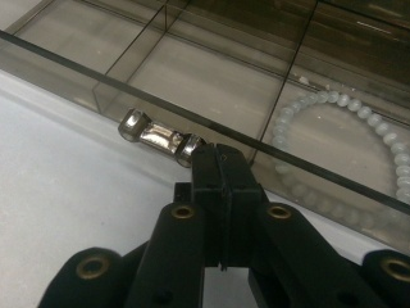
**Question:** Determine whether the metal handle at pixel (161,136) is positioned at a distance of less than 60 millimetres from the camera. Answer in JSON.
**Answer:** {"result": false}

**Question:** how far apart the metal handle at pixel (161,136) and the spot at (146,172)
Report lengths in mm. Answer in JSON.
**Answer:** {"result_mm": 19}

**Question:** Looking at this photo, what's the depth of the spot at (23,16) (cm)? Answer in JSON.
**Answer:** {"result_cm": 15.6}

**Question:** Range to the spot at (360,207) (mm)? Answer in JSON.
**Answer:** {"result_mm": 101}

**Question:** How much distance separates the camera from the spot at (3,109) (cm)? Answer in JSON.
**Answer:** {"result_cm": 12.5}

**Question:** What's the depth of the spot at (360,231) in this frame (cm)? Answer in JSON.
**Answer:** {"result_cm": 11.7}

